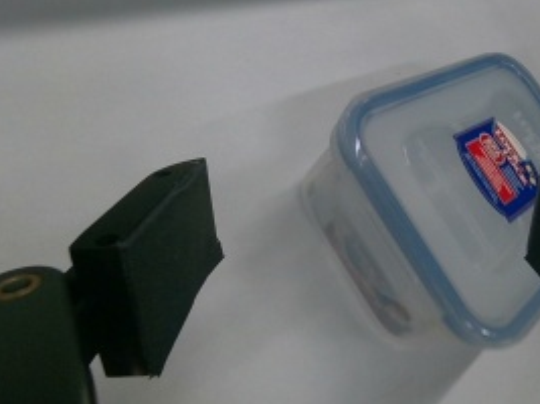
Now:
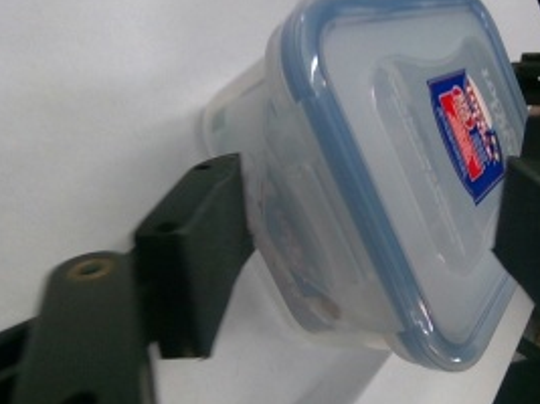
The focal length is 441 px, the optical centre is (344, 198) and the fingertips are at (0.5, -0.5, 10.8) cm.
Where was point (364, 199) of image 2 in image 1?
[402, 228]
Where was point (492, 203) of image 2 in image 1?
[526, 218]
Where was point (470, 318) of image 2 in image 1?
[508, 308]
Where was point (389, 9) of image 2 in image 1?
[416, 91]
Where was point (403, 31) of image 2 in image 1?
[430, 103]
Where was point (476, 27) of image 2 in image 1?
[507, 78]
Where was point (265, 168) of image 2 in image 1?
[342, 217]
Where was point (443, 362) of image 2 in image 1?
[484, 340]
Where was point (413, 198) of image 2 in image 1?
[445, 223]
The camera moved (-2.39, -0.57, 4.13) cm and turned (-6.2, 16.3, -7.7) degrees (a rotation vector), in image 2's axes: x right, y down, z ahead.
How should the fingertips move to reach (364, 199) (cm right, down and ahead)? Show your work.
In image 1: (402, 228)
Lens distortion: small
Corrected for the turn = (402, 228) rotated by (6.2, -16.3, 7.7) degrees = (275, 179)
Shift in x = 275 - 364 = -89 px
Pixels from centre = 275 - 344 = -69 px
Depth = (focal length · move right - pixels from centre · move ahead) / shift = (441 · (-2.39) - (-69) · 4.13) / (-89) = (-1053.99 - (-284.97)) / (-89) = -769.02 / (-89) = 8.6 cm
Right of the camera = (x - centre x) · depth / focal length = (364 - 344) · 8.6 / 441 = 0.4 cm
Down from the camera = (y - centre y) · depth / focal length = (199 - 198) · 8.6 / 441 = 0.0 cm
From the fingertips = (right, down, depth) - fingertips = (0.4, 0.0, 8.6) - (0.5, -0.5, 10.8) = (-0.1, 0.5, -2.2) cm
Between the fingers? yes
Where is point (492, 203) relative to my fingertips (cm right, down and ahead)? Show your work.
In image 1: (526, 218)
Lens distortion: small
Corrected for the turn = (526, 218) rotated by (6.2, -16.3, 7.7) degrees = (391, 185)
Shift in x = 391 - 492 = -101 px
Pixels from centre = 391 - 344 = 47 px
Depth = (focal length · move right - pixels from centre · move ahead) / shift = (441 · (-2.39) - 47 · 4.13) / (-101) = (-1053.99 - 194.11) / (-101) = -1248.1 / (-101) = 12.4 cm
Right of the camera = (x - centre x) · depth / focal length = (492 - 344) · 12.4 / 441 = 4.2 cm
Down from the camera = (y - centre y) · depth / focal length = (203 - 198) · 12.4 / 441 = 0.1 cm
From the fingertips = (right, down, depth) - fingertips = (4.2, 0.1, 12.4) - (0.5, -0.5, 10.8) = (3.7, 0.6, 1.6) cm
Between the fingers? maybe
